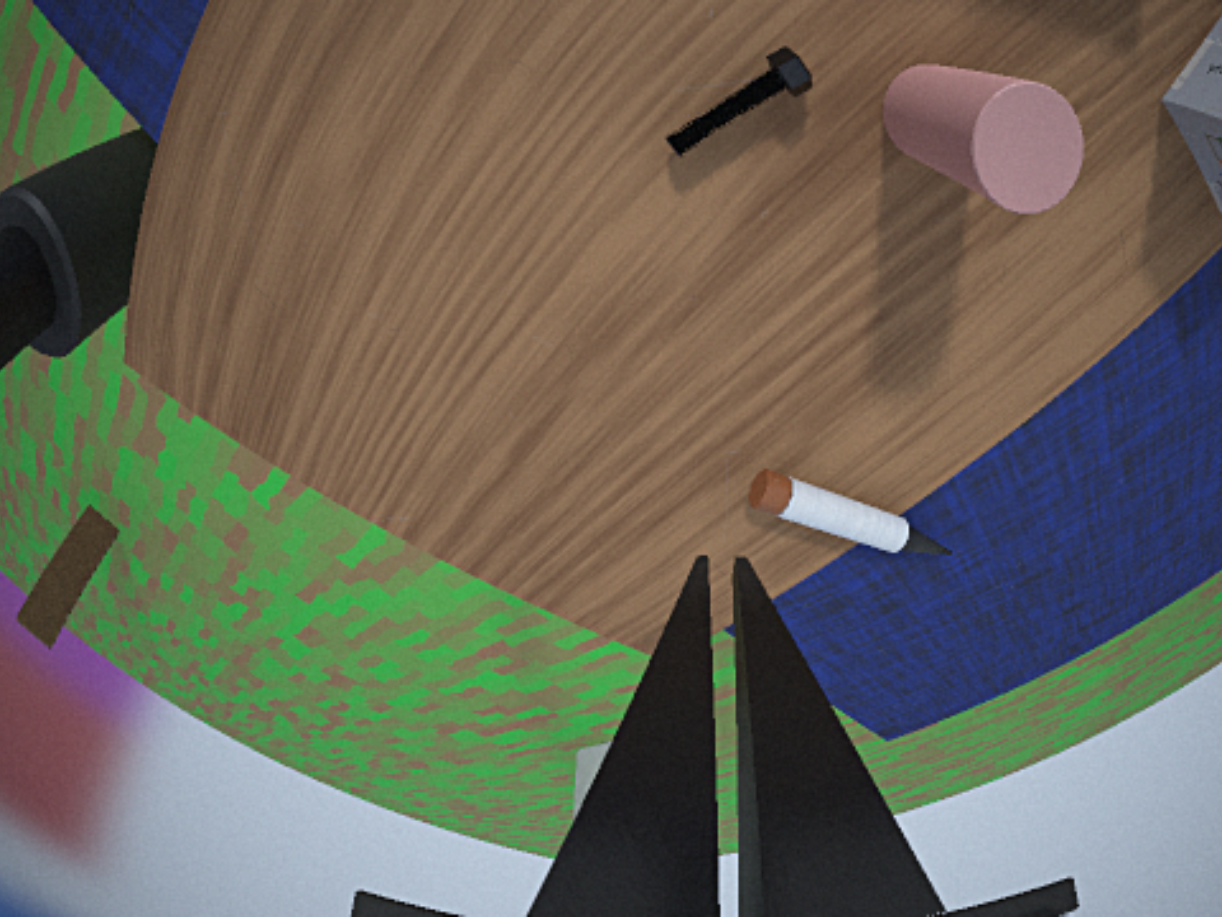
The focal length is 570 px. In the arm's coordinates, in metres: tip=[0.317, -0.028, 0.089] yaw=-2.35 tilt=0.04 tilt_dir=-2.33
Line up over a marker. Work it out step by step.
Marker: pixel (836, 515)
Going straight down, the gripper lands at: (697, 337)
Error right in the image: about 0.060 m
Error up in the image: about -0.072 m
Image right, in the arm's axes = (cos(yaw), sin(yaw)) = (cos(-2.35), sin(-2.35)) = (-0.703, -0.711)
Image up, in the arm's axes = (-sin(yaw), cos(yaw)) = (0.711, -0.703)
Move = error right * image right + error up * image up = 0.060 * (-0.703, -0.711) + (-0.072) * (0.711, -0.703) = (-0.093, 0.008) m
Target = tip + move = (0.317, -0.028) + (-0.093, 0.008) = (0.224, -0.020) m
Length of the move = sqrt((-0.093)^2 + 0.008^2) = 0.093 m
Lined up before the move (within 0.02 m)? 0.093 >= 0.02, so no
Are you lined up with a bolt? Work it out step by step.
Bolt: pixel (767, 85)
Going straight down, the gripper lands at: (697, 337)
Error right in the image: about 0.014 m
Error up in the image: about 0.085 m
Image right, in the arm's axes = (cos(yaw), sin(yaw)) = (cos(-2.35), sin(-2.35)) = (-0.703, -0.711)
Image up, in the arm's axes = (-sin(yaw), cos(yaw)) = (0.711, -0.703)
Move = error right * image right + error up * image up = 0.014 * (-0.703, -0.711) + 0.085 * (0.711, -0.703) = (0.051, -0.070) m
Target = tip + move = (0.317, -0.028) + (0.051, -0.070) = (0.368, -0.098) m
Length of the move = sqrt(0.051^2 + (-0.070)^2) = 0.087 m
Lined up (within 0.02 m)? 0.087 >= 0.02, so no
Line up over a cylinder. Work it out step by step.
Cylinder: pixel (989, 133)
Going straight down, the gripper lands at: (697, 337)
Error right in the image: about 0.055 m
Error up in the image: about 0.085 m
Image right, in the arm's axes = (cos(yaw), sin(yaw)) = (cos(-2.35), sin(-2.35)) = (-0.703, -0.711)
Image up, in the arm's axes = (-sin(yaw), cos(yaw)) = (0.711, -0.703)
Move = error right * image right + error up * image up = 0.055 * (-0.703, -0.711) + 0.085 * (0.711, -0.703) = (0.022, -0.099) m
Target = tip + move = (0.317, -0.028) + (0.022, -0.099) = (0.339, -0.127) m
Length of the move = sqrt(0.022^2 + (-0.099)^2) = 0.101 m
Lined up before the move (within 0.02 m)? 0.101 >= 0.02, so no
